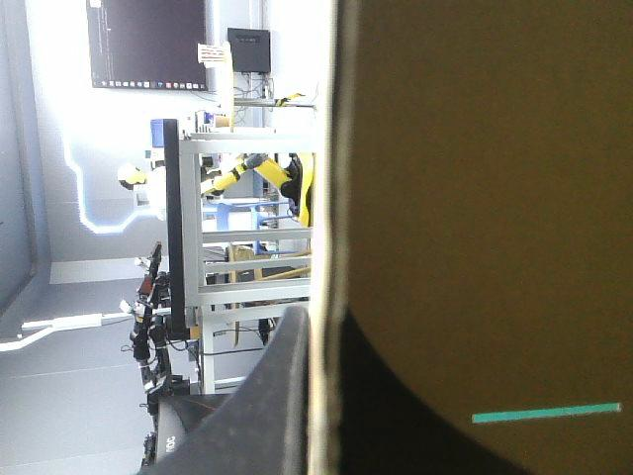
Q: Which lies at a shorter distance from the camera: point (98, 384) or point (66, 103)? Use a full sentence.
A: The nearer to the camera, of point (98, 384) and point (66, 103), is point (98, 384).
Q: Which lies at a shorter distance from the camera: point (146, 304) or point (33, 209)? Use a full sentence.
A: The nearer to the camera, of point (146, 304) and point (33, 209), is point (146, 304).
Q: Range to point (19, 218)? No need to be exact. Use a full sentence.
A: From the viewpoint of this photo, point (19, 218) is 514 cm away.
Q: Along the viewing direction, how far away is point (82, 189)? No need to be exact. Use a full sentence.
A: Along the camera's viewing axis, point (82, 189) is 554 cm out.
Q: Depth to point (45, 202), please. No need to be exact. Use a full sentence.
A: Along the camera's viewing axis, point (45, 202) is 549 cm out.
